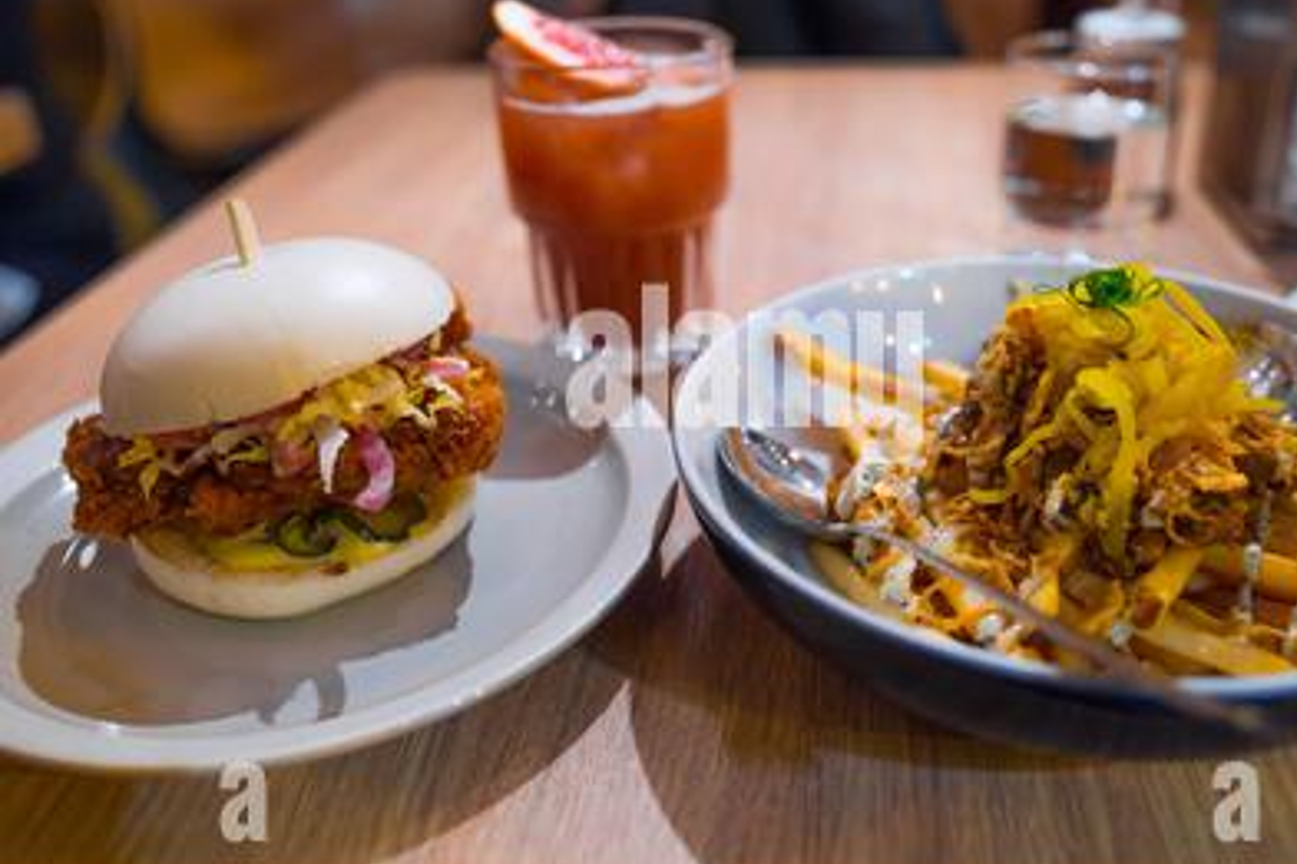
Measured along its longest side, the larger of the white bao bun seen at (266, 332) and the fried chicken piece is the fried chicken piece.
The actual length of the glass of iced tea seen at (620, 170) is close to 11.7 centimeters.
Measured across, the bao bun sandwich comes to 11.9 centimeters.
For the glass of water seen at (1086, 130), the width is 7.2 centimeters.
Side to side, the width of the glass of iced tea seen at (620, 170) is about 7.8 centimeters.
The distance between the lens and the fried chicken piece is 44.3 centimeters.
